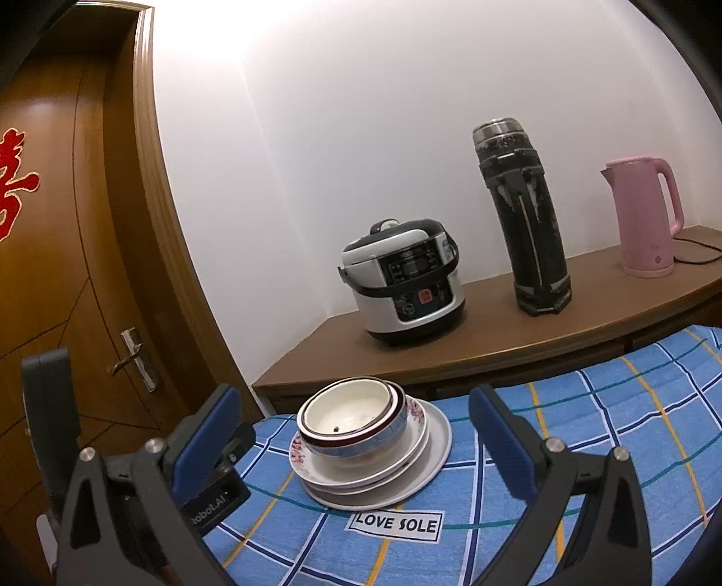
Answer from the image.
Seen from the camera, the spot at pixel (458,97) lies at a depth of 550 millimetres.
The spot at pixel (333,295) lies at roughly 885 millimetres from the camera.
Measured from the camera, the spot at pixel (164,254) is 428 millimetres away.
